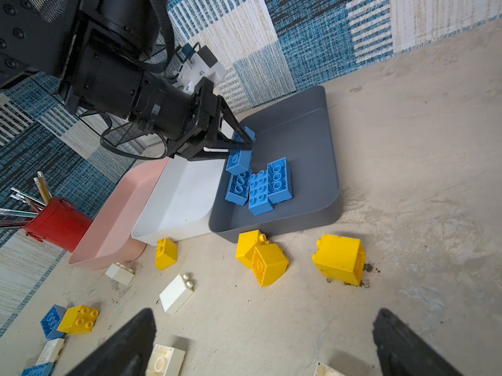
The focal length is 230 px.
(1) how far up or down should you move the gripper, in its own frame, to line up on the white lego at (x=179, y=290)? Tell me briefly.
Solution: It's 155 millimeters down.
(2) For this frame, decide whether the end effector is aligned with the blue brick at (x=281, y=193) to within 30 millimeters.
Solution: no
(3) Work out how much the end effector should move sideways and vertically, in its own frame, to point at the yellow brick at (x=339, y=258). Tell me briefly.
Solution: You'd move 71 millimeters right and 56 millimeters down.
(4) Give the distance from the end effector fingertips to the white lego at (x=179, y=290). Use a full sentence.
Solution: The distance separating the white lego at (x=179, y=290) from the fingertips is 249 millimeters.
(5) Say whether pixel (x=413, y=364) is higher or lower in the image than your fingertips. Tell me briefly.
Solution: Pixel (x=413, y=364) is lower in the image.
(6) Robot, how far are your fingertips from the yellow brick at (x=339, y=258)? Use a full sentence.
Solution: Distance from the claw tips to the yellow brick at (x=339, y=258) is estimated at 136 millimeters.
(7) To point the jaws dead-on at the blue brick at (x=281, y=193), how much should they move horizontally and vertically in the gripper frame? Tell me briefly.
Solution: It's 25 millimeters right and 47 millimeters down.
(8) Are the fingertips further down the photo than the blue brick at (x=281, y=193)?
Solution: Yes.
